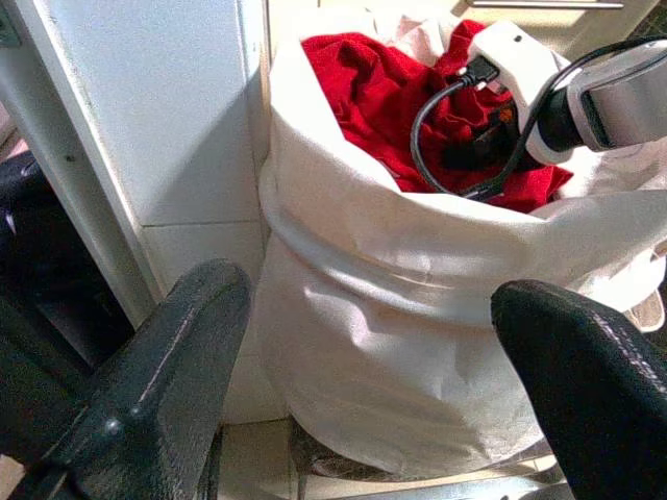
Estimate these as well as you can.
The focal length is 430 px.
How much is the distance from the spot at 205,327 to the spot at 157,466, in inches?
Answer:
About 0.9 inches.
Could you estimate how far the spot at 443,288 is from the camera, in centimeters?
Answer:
About 25.2 centimeters.
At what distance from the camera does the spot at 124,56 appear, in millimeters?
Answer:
About 304 millimeters.
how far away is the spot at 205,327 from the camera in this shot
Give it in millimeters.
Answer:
About 76 millimeters.
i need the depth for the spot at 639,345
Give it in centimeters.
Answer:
About 6.7 centimeters.
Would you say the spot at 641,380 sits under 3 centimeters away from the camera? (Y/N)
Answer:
N.
